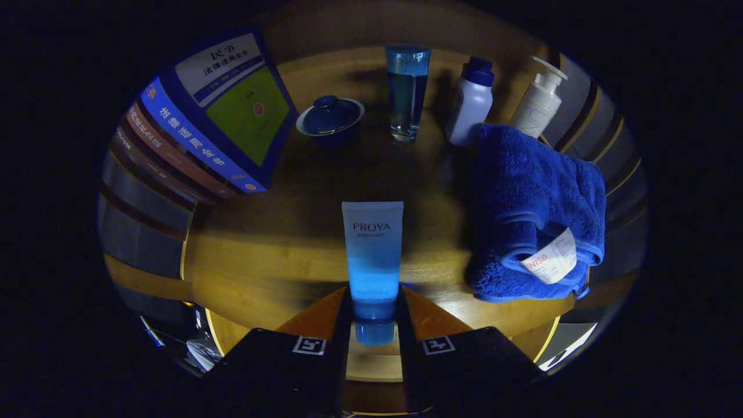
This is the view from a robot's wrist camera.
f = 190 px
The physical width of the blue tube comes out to 30 millimetres.
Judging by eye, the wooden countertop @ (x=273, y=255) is 162 millimetres from the camera.
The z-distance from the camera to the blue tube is 105 millimetres.
